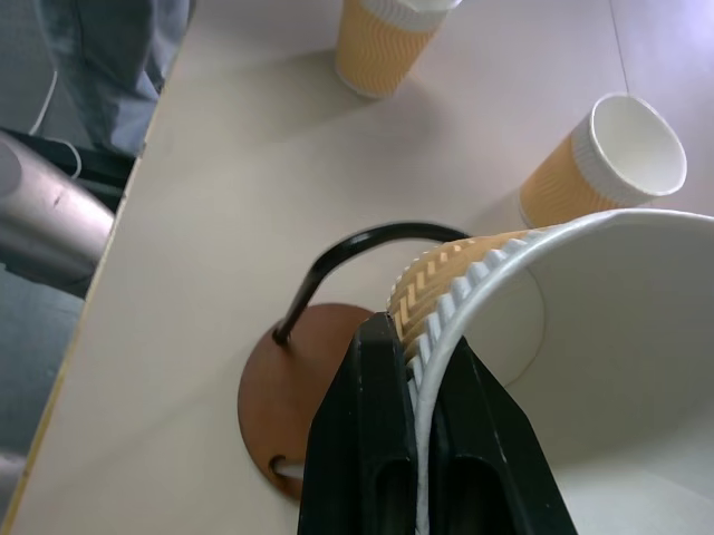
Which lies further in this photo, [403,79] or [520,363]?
[403,79]

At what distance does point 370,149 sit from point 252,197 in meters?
0.098

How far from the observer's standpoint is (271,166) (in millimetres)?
291

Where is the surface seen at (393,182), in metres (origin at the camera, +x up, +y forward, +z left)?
(0.062, 0.318, -0.030)

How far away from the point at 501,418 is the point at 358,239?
9.6 cm

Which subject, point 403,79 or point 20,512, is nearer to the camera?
point 20,512

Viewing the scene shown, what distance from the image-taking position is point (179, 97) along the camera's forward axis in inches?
11.36

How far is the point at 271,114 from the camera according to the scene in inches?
12.05

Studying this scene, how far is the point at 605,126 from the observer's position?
0.978 feet

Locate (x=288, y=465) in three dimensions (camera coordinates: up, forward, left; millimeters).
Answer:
(-101, 224, 32)

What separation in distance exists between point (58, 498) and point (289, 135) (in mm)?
241

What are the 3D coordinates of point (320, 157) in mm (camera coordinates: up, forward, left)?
(76, 306, 21)

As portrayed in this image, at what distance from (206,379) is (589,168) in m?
0.256

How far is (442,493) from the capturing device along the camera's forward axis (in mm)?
60

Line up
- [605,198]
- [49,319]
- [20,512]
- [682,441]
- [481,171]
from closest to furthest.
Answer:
[682,441], [20,512], [605,198], [481,171], [49,319]

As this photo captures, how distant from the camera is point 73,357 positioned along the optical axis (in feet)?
0.715

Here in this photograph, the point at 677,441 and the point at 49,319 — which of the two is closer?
the point at 677,441

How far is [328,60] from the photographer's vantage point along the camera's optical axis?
0.340m

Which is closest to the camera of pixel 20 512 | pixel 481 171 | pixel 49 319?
pixel 20 512

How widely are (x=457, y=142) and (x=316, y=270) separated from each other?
0.241m

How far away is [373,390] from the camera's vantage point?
0.206 ft

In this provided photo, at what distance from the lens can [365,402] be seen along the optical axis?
6.1 centimetres

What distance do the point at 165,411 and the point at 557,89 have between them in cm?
43.1
